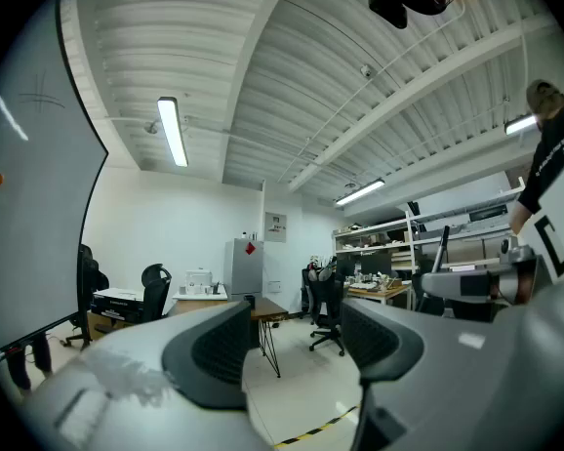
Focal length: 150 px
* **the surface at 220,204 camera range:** 2743 mm
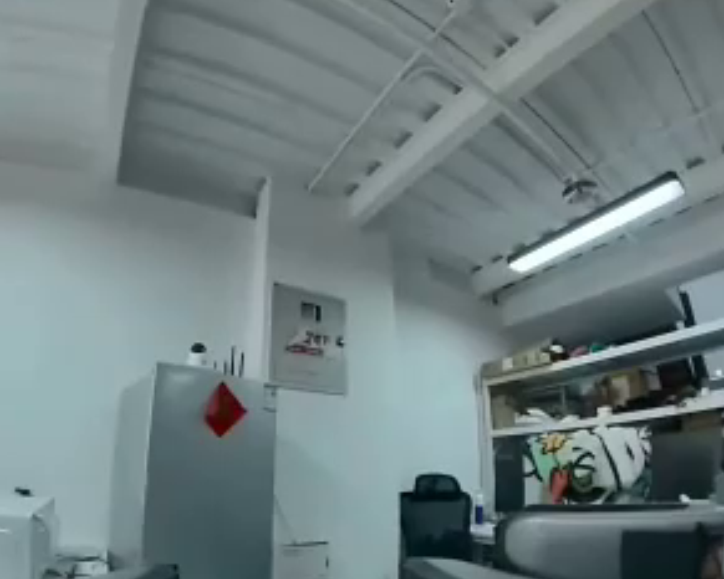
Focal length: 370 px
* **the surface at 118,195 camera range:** 1828 mm
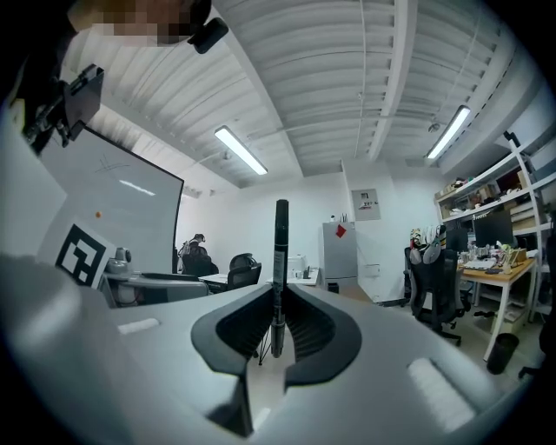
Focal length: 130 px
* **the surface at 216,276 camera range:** 1327 mm
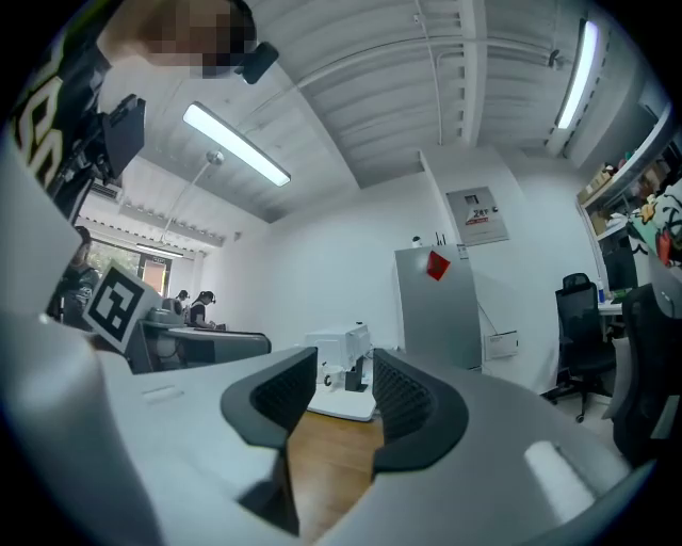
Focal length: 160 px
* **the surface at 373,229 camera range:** 1789 mm
